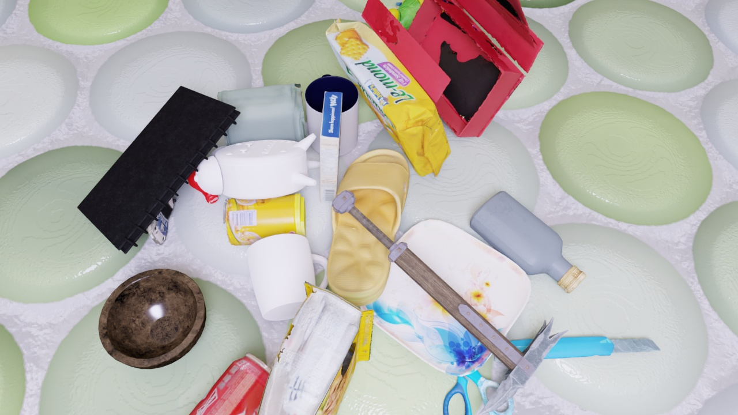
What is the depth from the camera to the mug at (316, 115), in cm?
81.4
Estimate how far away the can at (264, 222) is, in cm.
72.2
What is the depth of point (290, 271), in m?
0.639
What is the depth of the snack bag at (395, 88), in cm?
78.4
